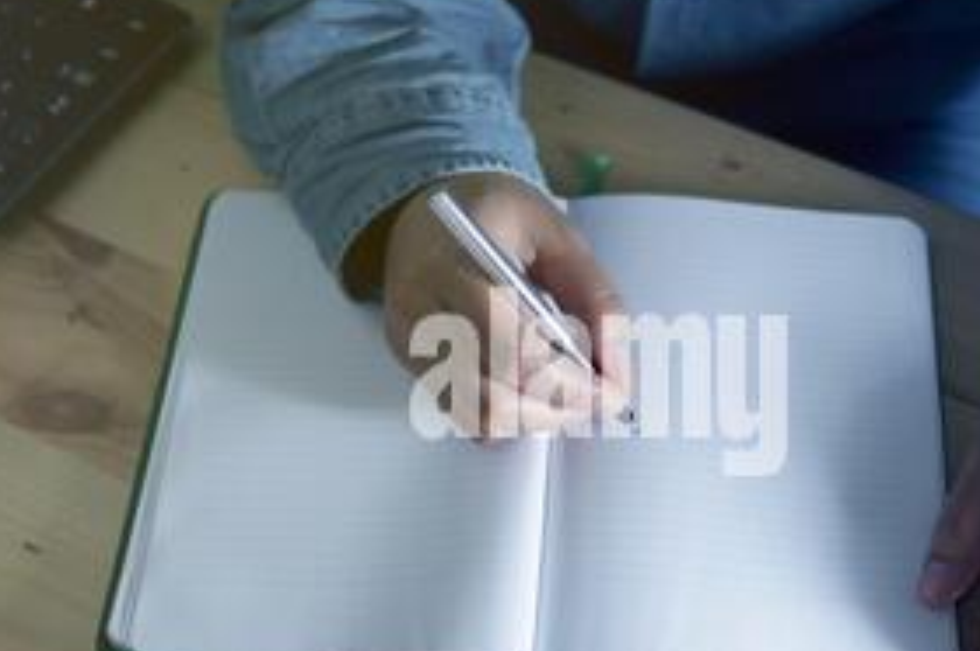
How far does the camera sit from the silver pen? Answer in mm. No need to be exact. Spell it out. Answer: seven hundred sixty-two millimetres
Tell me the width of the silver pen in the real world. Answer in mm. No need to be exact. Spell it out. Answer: ten millimetres
